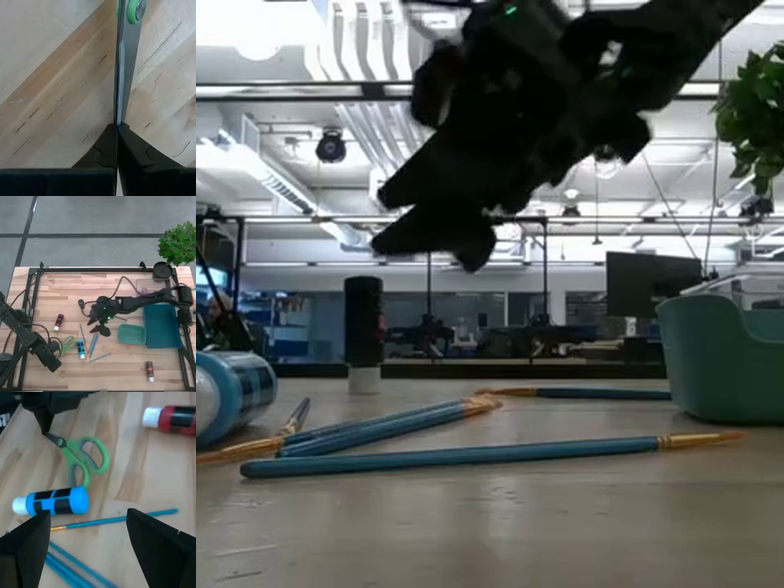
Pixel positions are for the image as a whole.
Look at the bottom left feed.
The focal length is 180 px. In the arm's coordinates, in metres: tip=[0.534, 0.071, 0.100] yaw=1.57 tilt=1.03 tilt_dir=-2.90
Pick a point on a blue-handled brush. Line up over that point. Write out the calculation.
Blue-handled brush: at (107, 521)
Where the gripper would land: (121, 558)
Error right in the image ≈ -0.010 m
Error up in the image ≈ 0.042 m
Image right, in the arm's axes = (cos(yaw), sin(yaw)) = (cos(1.57), sin(1.57)) = (0.001, 1.000)
Image up, in the arm's axes = (-sin(yaw), cos(yaw)) = (-1.000, 0.001)
Move = error right · image right + error up · image up = -0.010 · (0.001, 1.000) + 0.042 · (-1.000, 0.001) = (-0.042, -0.010) m
Target = tip + move = (0.534, 0.071) + (-0.042, -0.010) = (0.492, 0.061) m
Distance to move = √((-0.042)² + (-0.010)²) = 0.043 m
Lined up to begin with (within 0.02 m)? 0.043 ≥ 0.02, so no
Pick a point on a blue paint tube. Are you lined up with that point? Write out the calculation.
Blue paint tube: at (50, 501)
Where the gripper would land: (121, 558)
Error right in the image ≈ -0.070 m
Error up in the image ≈ 0.065 m
Image right, in the arm's axes = (cos(yaw), sin(yaw)) = (cos(1.57), sin(1.57)) = (0.001, 1.000)
Image up, in the arm's axes = (-sin(yaw), cos(yaw)) = (-1.000, 0.001)
Move = error right · image right + error up · image up = -0.070 · (0.001, 1.000) + 0.065 · (-1.000, 0.001) = (-0.065, -0.070) m
Target = tip + move = (0.534, 0.071) + (-0.065, -0.070) = (0.469, 0.001) m
Distance to move = √((-0.065)² + (-0.070)²) = 0.096 m
Lined up (within 0.02 m)? 0.096 ≥ 0.02, so no
